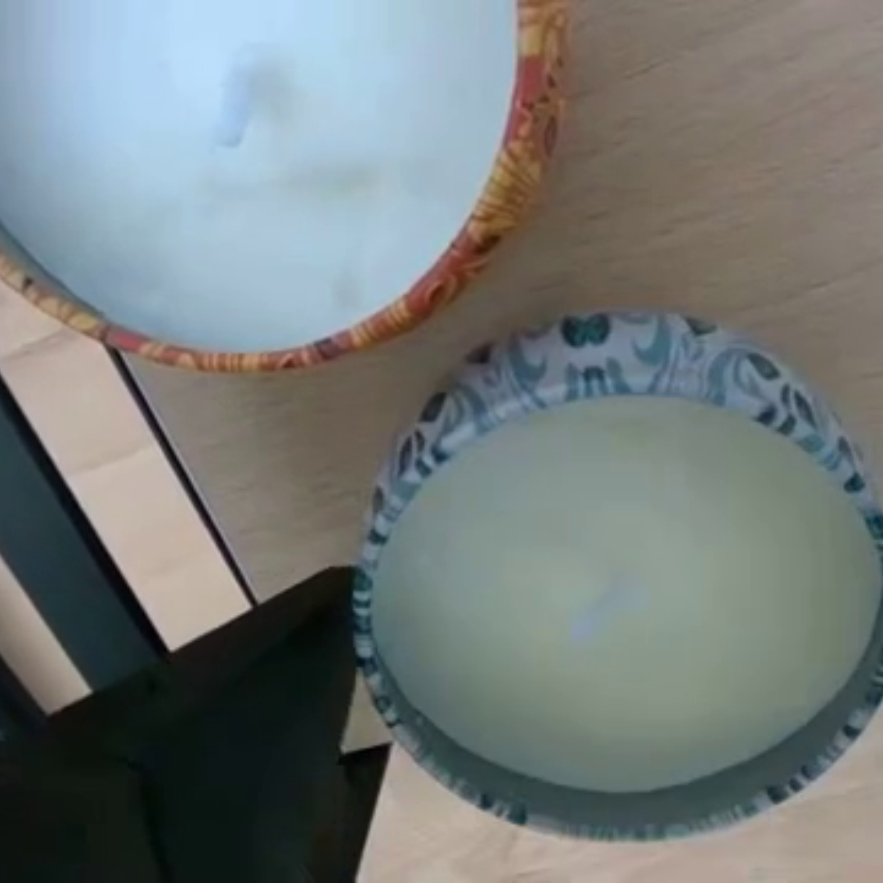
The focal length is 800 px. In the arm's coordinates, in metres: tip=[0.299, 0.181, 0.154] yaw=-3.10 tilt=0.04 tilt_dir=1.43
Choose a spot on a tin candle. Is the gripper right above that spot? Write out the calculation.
Tin candle: pixel (626, 589)
Where the gripper would land: (612, 587)
Offset right in the picture ≈ 0.000 m
Offset up in the picture ≈ 0.006 m
Picture right, in the arm's axes = (cos(yaw), sin(yaw)) = (cos(-3.10), sin(-3.10)) = (-0.999, -0.042)
Picture up, in the arm's axes = (-sin(yaw), cos(yaw)) = (0.042, -0.999)
Move = offset right × picture right + offset up × picture up = 0.000 × (-0.999, -0.042) + 0.006 × (0.042, -0.999) = (0.000, -0.006) m
Goal = tip + move = (0.299, 0.181) + (0.000, -0.006) = (0.299, 0.175) m
Length of the move = √(0.000² + (-0.006)²) = 0.006 m
Lined up (within 0.02 m)? 0.006 < 0.02, so yes
